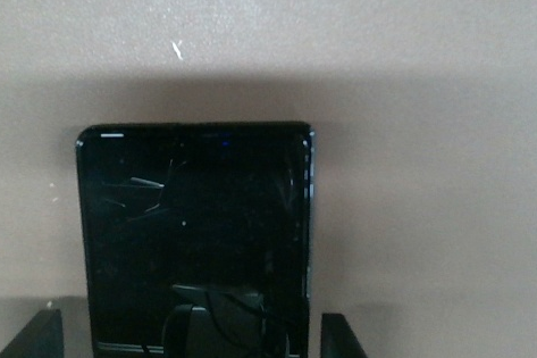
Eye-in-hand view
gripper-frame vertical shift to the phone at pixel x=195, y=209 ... 5.0 cm up
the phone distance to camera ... 12.9 cm
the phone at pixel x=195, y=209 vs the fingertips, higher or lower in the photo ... higher
